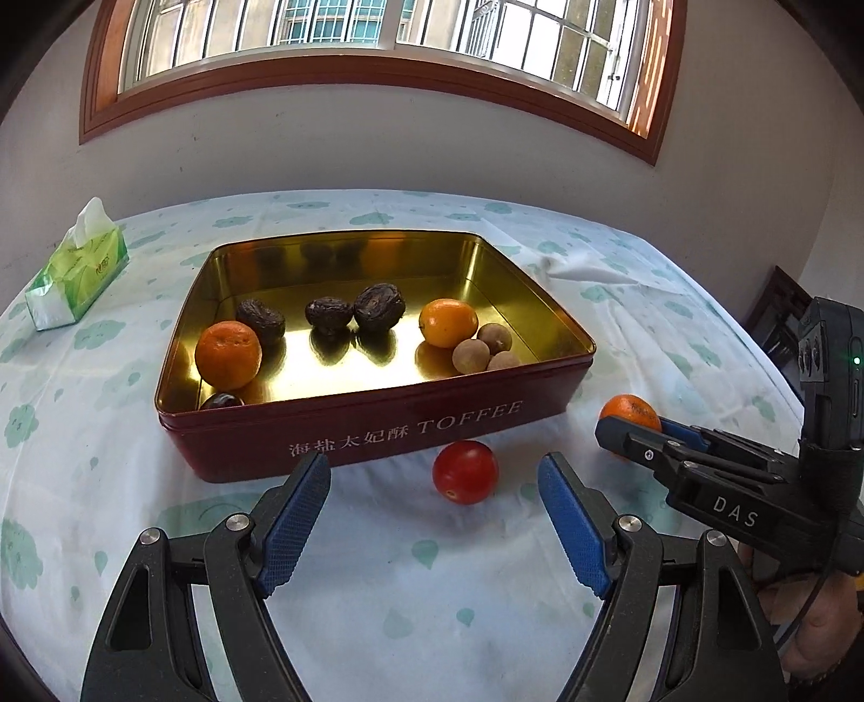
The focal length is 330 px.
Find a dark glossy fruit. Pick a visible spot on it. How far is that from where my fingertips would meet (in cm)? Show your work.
Where the fingertips would meet: pixel (433, 452), depth ≈ 13.1 cm
Dark glossy fruit: pixel (379, 305), depth ≈ 22.1 cm
Forward = object depth - fingertip depth = 22.1 - 13.1 = 9.0 cm
Right of the fingertips ≈ -3.7 cm
Down from the fingertips ≈ -7.5 cm
Distance = sqrt(forward^2 + right^2 + down^2) = sqrt(9.0^2 + (-3.7)^2 + (-7.5)^2) = 12.3 cm
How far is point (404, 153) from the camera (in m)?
0.590
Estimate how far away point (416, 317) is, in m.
0.259
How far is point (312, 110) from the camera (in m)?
0.482
